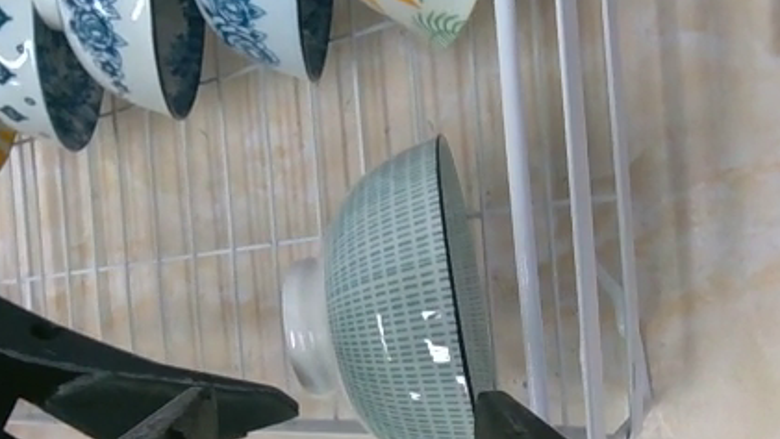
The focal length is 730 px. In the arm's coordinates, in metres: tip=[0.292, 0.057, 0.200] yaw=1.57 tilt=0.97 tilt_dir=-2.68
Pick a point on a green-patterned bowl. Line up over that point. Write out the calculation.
Green-patterned bowl: pixel (391, 319)
Going straight down, the gripper lands at: (465, 365)
Error right in the image ≈ -0.023 m
Error up in the image ≈ 0.012 m
Image right, in the arm's axes = (cos(yaw), sin(yaw)) = (cos(1.57), sin(1.57)) = (0.001, 1.000)
Image up, in the arm's axes = (-sin(yaw), cos(yaw)) = (-1.000, 0.001)
Move = error right · image right + error up · image up = -0.023 · (0.001, 1.000) + 0.012 · (-1.000, 0.001) = (-0.012, -0.023) m
New position = tip + move = (0.292, 0.057) + (-0.012, -0.023) = (0.280, 0.034) m
Length of the move = √((-0.012)² + (-0.023)²) = 0.026 m
Lined up already (within 0.02 m)? 0.026 ≥ 0.02, so no
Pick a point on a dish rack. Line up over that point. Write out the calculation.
Dish rack: pixel (152, 239)
Going straight down, the gripper lands at: (465, 365)
Error right in the image ≈ -0.270 m
Error up in the image ≈ 0.044 m
Image right, in the arm's axes = (cos(yaw), sin(yaw)) = (cos(1.57), sin(1.57)) = (0.001, 1.000)
Image up, in the arm's axes = (-sin(yaw), cos(yaw)) = (-1.000, 0.001)
Move = error right · image right + error up · image up = -0.270 · (0.001, 1.000) + 0.044 · (-1.000, 0.001) = (-0.044, -0.270) m
New position = tip + move = (0.292, 0.057) + (-0.044, -0.270) = (0.248, -0.213) m
Length of the move = √((-0.044)² + (-0.270)²) = 0.274 m
Lined up already (within 0.02 m)? 0.274 ≥ 0.02, so no
